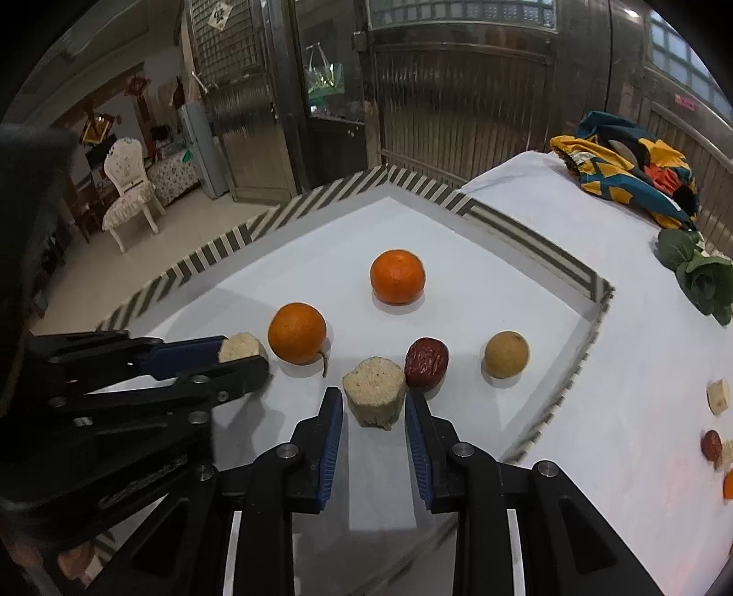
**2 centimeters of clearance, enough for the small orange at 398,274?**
Nope

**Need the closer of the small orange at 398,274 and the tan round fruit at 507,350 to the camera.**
Looks like the tan round fruit.

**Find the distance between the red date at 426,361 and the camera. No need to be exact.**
Close to 13 centimeters.

